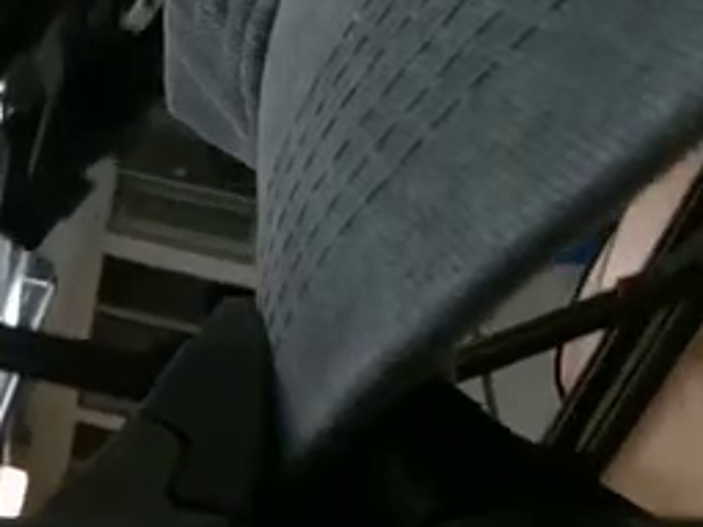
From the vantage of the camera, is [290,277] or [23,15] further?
[23,15]

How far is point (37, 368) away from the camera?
0.737 m

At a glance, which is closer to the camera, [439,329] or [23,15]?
[439,329]

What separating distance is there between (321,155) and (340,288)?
0.055ft

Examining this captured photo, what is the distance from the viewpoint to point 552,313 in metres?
0.742

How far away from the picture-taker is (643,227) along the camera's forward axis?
2.686 ft

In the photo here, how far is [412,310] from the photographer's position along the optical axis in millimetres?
76

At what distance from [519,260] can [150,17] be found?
344mm

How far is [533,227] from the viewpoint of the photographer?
2.81 inches

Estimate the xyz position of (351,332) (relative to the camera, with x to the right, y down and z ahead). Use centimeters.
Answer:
(0.0, 0.6, 8.0)

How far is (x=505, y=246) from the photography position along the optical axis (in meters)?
0.072

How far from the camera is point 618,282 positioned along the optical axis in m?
0.727

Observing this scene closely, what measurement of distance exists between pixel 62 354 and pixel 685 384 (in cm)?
49.3

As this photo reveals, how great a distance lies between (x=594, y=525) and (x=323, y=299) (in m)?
0.044

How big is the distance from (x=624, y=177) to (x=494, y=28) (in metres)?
0.022

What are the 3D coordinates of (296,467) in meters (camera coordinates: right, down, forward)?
(-0.005, 0.018, 0.081)

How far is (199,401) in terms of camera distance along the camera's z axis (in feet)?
0.246

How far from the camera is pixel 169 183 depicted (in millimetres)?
4789

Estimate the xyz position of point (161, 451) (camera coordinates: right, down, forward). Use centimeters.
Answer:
(-1.4, 1.4, 6.6)
